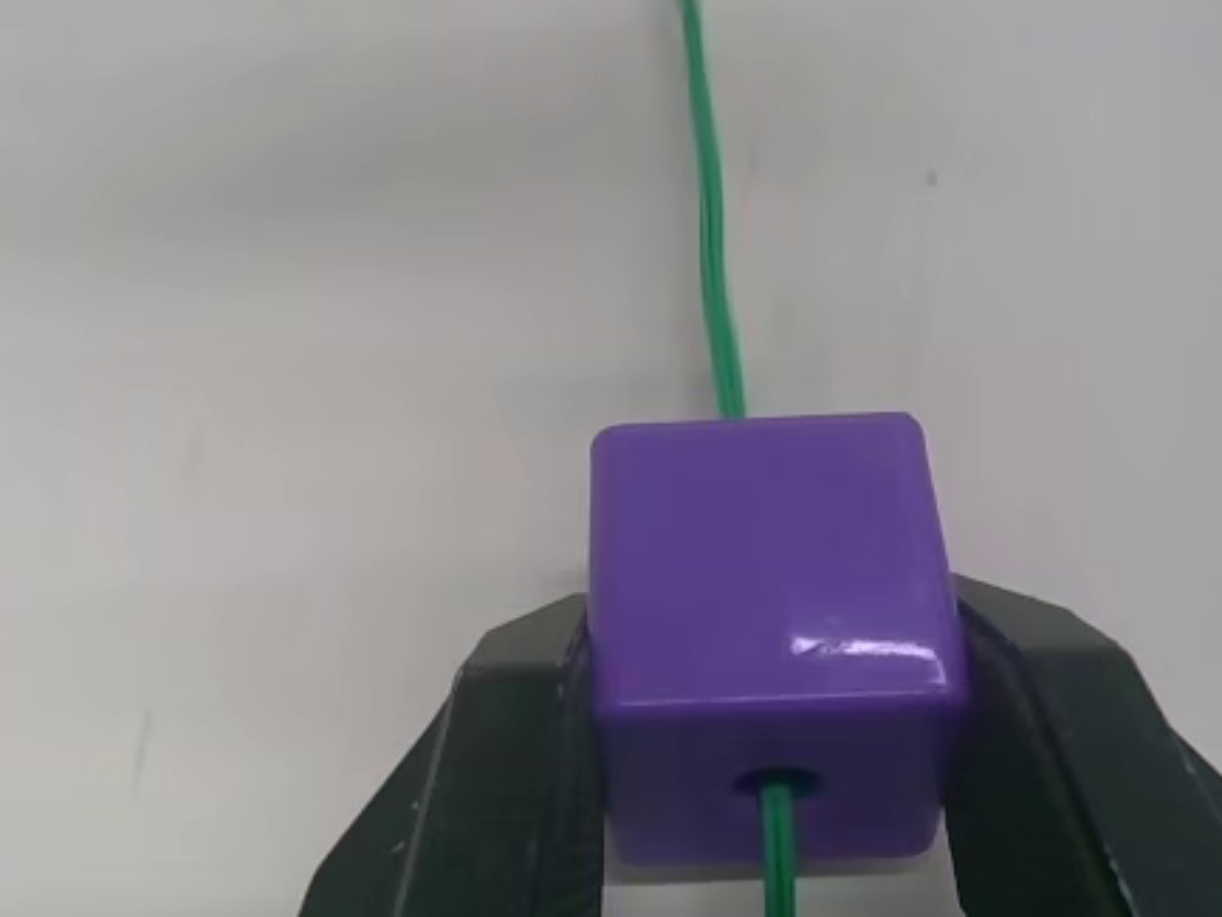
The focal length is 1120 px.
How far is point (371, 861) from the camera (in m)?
0.066
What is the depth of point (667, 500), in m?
0.089
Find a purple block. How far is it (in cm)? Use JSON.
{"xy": [774, 630], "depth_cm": 8.2}
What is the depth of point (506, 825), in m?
0.066
